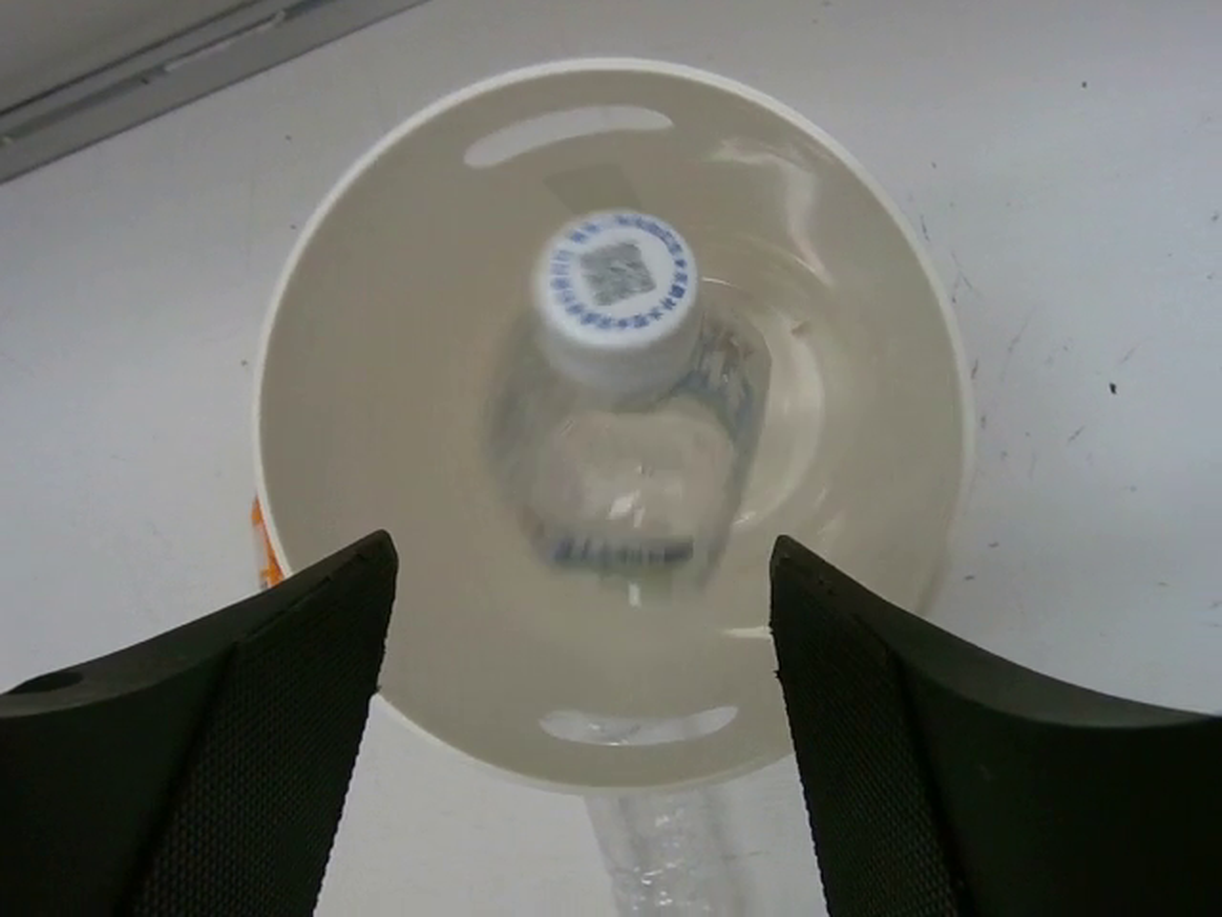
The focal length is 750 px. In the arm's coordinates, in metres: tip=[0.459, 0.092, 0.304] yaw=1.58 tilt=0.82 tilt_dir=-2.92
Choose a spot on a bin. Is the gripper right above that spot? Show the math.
Bin: at (346, 440)
Going straight down, the gripper lands at: (715, 456)
Offset right in the picture ≈ -0.096 m
Offset up in the picture ≈ 0.017 m
Picture right, in the arm's axes = (cos(yaw), sin(yaw)) = (cos(1.58), sin(1.58)) = (-0.009, 1.000)
Picture up, in the arm's axes = (-sin(yaw), cos(yaw)) = (-1.000, -0.009)
Move = offset right × picture right + offset up × picture up = -0.096 × (-0.009, 1.000) + 0.017 × (-1.000, -0.009) = (-0.016, -0.096) m
Goal = tip + move = (0.459, 0.092) + (-0.016, -0.096) = (0.443, -0.004) m
Distance to move = √((-0.016)² + (-0.096)²) = 0.097 m
Lined up (within 0.02 m)? 0.097 ≥ 0.02, so no
